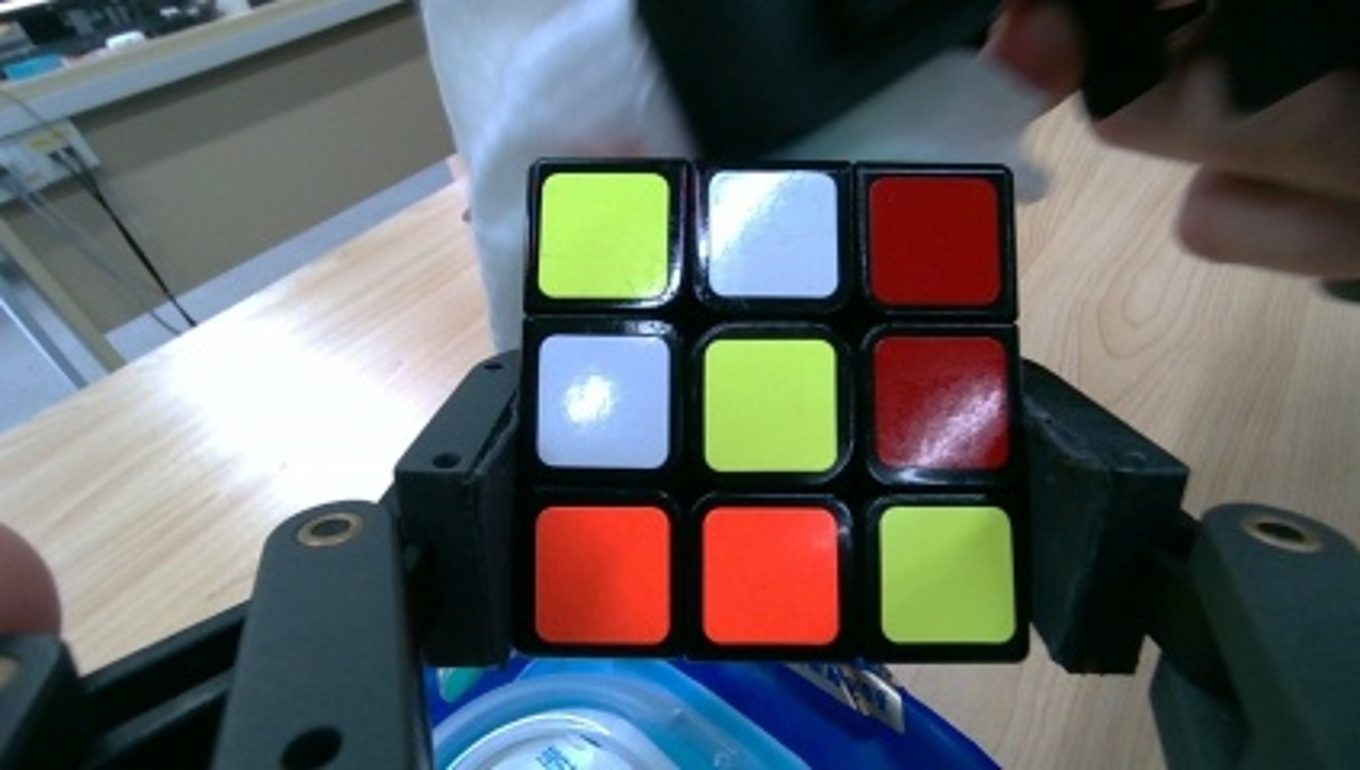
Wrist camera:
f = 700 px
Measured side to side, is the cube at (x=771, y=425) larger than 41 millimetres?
yes
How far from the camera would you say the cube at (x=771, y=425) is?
82 millimetres
